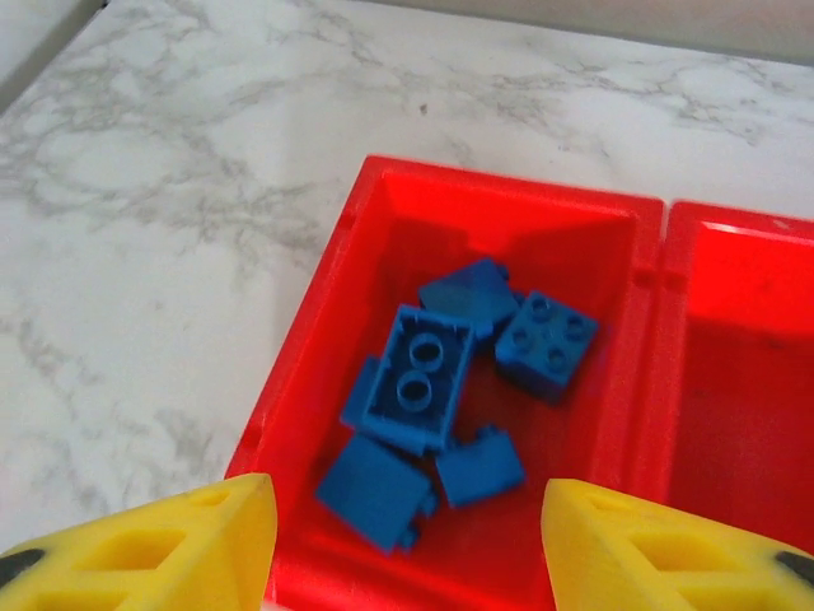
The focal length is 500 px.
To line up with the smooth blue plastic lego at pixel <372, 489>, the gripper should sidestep left.
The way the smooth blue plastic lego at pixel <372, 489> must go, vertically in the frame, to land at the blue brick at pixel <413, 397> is up.
